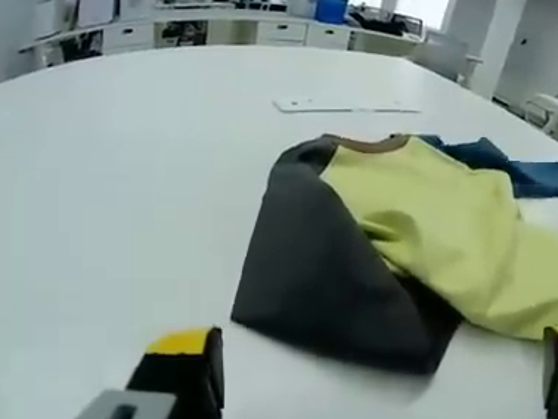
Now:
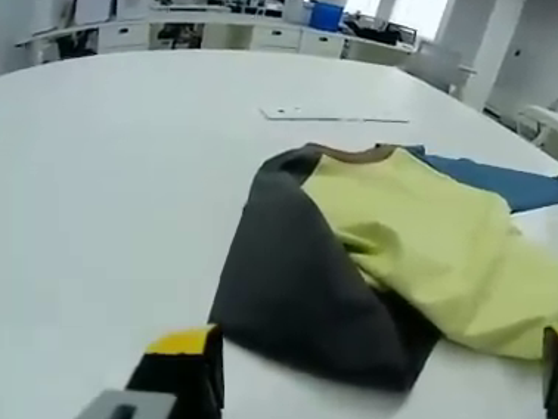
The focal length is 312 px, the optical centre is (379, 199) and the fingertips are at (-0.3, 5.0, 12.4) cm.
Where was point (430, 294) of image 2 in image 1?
[450, 279]
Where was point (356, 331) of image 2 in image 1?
[379, 317]
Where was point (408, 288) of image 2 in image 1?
[428, 274]
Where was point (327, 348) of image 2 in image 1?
[350, 334]
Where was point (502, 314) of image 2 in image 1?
[521, 298]
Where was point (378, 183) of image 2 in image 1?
[395, 172]
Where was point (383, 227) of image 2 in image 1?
[402, 215]
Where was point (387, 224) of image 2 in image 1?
[406, 212]
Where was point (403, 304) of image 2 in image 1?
[424, 289]
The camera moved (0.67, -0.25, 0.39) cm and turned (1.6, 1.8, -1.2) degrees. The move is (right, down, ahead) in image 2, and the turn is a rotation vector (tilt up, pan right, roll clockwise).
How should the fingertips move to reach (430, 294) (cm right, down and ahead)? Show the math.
Same point in image 1: (450, 279)
Lens distortion: small
With the camera's turn undone = (450, 279) rotated by (-1.6, -1.8, 1.2) degrees = (438, 289)
Disparity in x = 438 − 430 = 8 px, too small to triangulate
Depth ≈ 20.4 cm
Right of the camera ≈ 3.4 cm
Down from the camera ≈ 6.5 cm
From the fingertips = (right, down, depth) − fingertips = (3.4, 6.5, 20.4) − (-0.3, 5.0, 12.4) = (3.7, 1.5, 8.0) cm
Between the fingers? no
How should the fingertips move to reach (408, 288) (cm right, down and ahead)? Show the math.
Same point in image 1: (428, 274)
Lens distortion: small
With the camera's turn undone = (428, 274) rotated by (-1.6, -1.8, 1.2) degrees = (417, 284)
Disparity in x = 417 − 408 = 9 px, too small to triangulate
Depth ≈ 20.4 cm
Right of the camera ≈ 1.9 cm
Down from the camera ≈ 6.0 cm
From the fingertips = (right, down, depth) − fingertips = (1.9, 6.0, 20.4) − (-0.3, 5.0, 12.4) = (2.2, 1.0, 8.0) cm
Between the fingers? no
